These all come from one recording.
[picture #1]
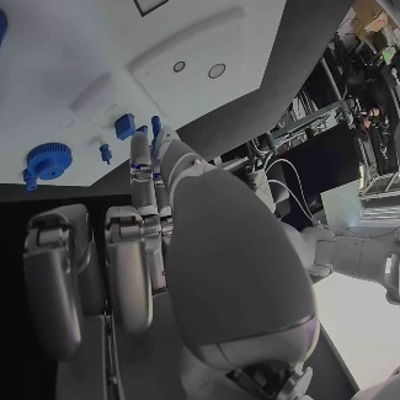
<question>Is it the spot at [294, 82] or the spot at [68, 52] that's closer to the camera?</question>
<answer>The spot at [68, 52]</answer>
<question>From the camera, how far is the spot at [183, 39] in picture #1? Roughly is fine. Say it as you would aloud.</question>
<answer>One hundred fifteen millimetres</answer>
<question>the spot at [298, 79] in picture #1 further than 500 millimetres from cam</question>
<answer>Nope</answer>
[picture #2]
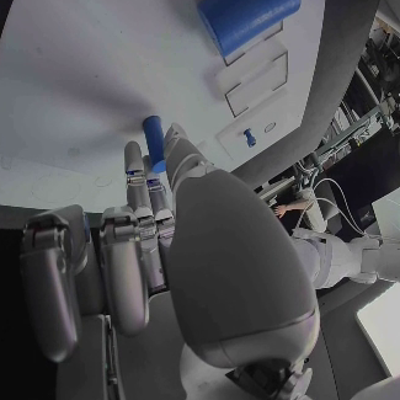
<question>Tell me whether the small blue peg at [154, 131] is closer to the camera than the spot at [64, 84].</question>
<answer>Nope</answer>
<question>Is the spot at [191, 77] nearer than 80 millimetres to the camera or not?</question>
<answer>Nope</answer>
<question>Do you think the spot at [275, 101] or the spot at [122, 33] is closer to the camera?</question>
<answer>The spot at [122, 33]</answer>
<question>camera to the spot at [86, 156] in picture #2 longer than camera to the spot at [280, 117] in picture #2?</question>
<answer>Nope</answer>
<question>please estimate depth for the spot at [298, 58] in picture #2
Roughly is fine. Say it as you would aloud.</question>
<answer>One hundred forty-two millimetres</answer>
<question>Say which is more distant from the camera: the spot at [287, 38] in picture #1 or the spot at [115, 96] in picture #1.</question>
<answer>The spot at [287, 38] in picture #1</answer>
